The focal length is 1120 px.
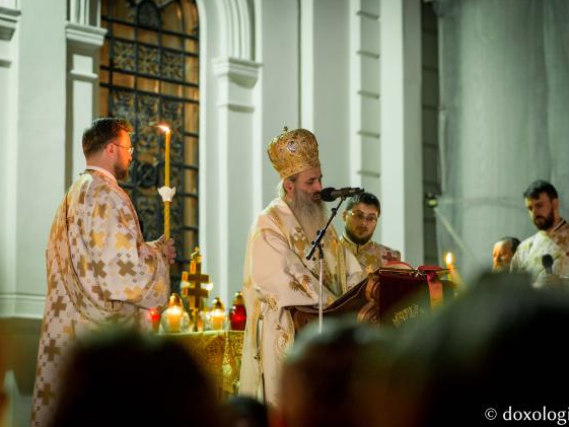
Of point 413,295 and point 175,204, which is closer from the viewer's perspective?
point 413,295

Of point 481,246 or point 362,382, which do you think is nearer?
point 362,382

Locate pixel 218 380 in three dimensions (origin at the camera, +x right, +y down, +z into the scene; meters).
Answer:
(-0.51, 1.29, 8.60)

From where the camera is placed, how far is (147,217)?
37.1 ft

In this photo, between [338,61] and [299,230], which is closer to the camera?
[299,230]

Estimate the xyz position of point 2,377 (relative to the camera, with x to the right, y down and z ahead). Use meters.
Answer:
(-0.37, 0.21, 1.46)

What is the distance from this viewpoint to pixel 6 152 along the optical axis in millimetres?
9578

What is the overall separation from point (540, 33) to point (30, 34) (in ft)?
19.3

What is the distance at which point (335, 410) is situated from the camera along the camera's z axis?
166 centimetres

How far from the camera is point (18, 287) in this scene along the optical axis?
30.8 ft

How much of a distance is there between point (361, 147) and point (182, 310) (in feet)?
12.6

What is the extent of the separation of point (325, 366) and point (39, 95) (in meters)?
8.38

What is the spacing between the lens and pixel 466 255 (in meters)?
12.7

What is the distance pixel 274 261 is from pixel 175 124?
5061mm

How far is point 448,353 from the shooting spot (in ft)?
3.62

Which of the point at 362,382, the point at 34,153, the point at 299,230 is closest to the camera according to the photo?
the point at 362,382

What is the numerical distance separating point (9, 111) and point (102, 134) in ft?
10.2

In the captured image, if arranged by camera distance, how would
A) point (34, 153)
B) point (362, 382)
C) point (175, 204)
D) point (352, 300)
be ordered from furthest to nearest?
1. point (175, 204)
2. point (34, 153)
3. point (352, 300)
4. point (362, 382)

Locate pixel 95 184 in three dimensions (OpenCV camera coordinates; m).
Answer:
(-1.12, -0.17, 6.65)

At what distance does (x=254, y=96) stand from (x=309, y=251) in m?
4.90

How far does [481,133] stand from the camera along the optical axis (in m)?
12.9

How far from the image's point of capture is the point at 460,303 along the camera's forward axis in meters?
1.14

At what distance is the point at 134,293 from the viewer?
6.48 metres
